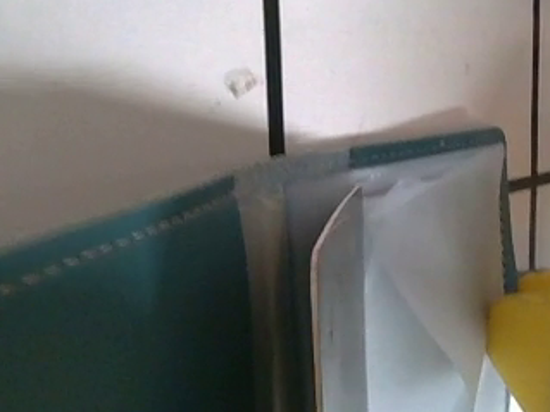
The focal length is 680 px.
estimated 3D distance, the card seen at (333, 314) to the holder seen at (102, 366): 50 millimetres
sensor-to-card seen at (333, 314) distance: 127 millimetres
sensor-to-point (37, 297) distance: 85 millimetres
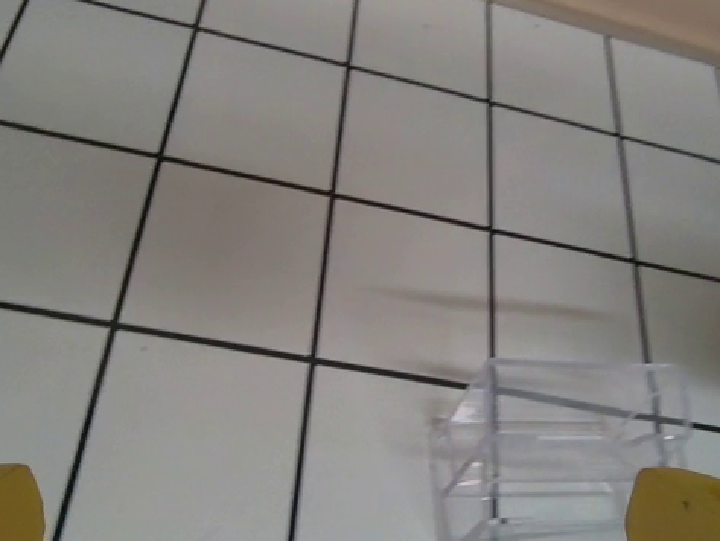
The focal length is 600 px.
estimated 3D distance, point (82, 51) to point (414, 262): 231 millimetres
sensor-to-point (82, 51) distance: 346 millimetres
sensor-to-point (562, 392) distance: 340 millimetres
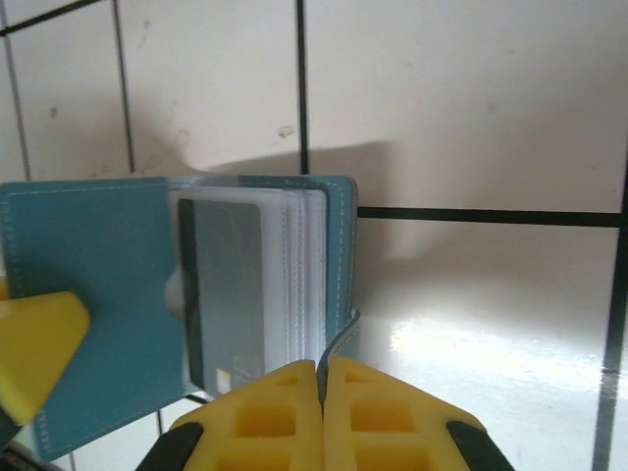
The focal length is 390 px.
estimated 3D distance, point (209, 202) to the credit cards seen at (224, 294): 36 millimetres
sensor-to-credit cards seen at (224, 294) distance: 149 millimetres
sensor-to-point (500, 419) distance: 128 millimetres
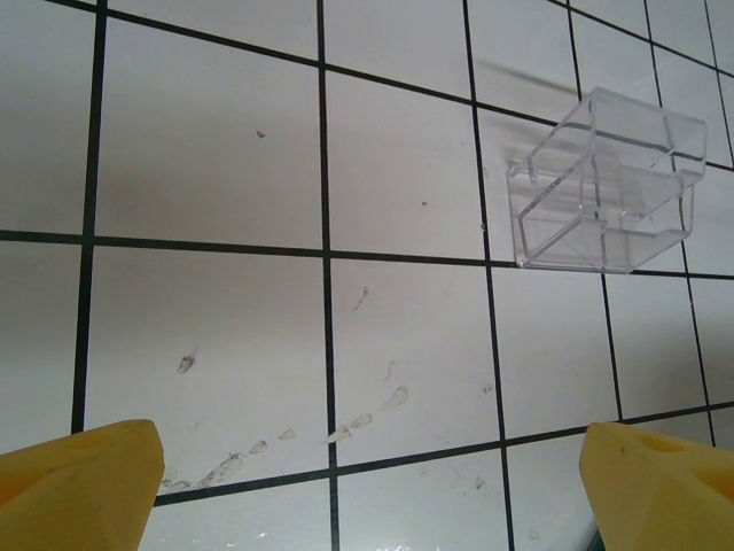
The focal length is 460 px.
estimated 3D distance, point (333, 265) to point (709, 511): 175 millimetres
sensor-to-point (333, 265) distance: 220 millimetres
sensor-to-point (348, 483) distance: 205 millimetres
